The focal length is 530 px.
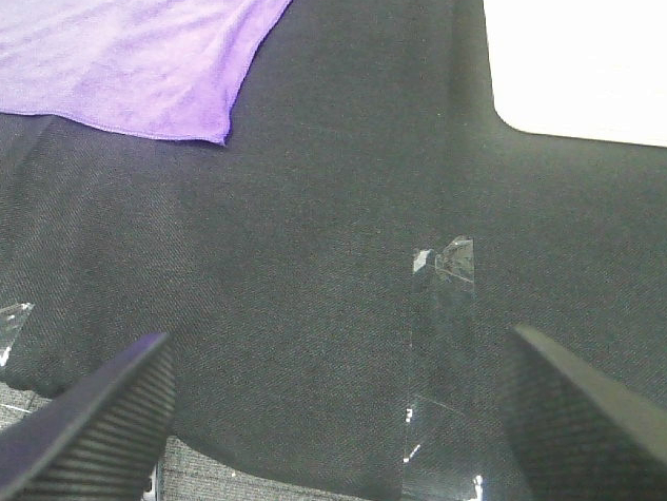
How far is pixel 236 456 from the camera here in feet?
1.082

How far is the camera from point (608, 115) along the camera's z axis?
19.35 inches

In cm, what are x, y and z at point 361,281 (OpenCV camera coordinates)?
(2.1, 2.3, 39.0)

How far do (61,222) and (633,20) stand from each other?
60.3cm

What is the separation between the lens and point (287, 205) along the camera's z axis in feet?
1.390

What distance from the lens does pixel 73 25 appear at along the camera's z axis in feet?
1.679

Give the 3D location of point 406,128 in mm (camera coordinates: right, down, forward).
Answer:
(66, -111, 475)

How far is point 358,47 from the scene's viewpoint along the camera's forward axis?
531mm

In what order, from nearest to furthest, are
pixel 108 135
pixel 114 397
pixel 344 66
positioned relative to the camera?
pixel 114 397 → pixel 108 135 → pixel 344 66

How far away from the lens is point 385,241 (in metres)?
0.410

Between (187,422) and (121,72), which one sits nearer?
(187,422)

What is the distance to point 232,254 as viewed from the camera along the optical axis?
0.397 m

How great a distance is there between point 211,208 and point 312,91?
6.29 inches

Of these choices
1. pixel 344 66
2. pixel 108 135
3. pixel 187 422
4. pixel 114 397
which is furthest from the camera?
pixel 344 66

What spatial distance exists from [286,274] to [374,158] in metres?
0.136

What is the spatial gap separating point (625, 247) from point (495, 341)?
0.142 meters

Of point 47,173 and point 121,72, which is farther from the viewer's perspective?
point 121,72

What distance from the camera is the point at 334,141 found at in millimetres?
462

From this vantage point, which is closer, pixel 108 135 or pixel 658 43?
pixel 108 135

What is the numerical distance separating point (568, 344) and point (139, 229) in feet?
1.063

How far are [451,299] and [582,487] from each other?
30.0 centimetres

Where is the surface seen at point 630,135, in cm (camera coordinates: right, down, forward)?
(27.0, -10.5, 48.0)

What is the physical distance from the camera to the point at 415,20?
0.560 meters
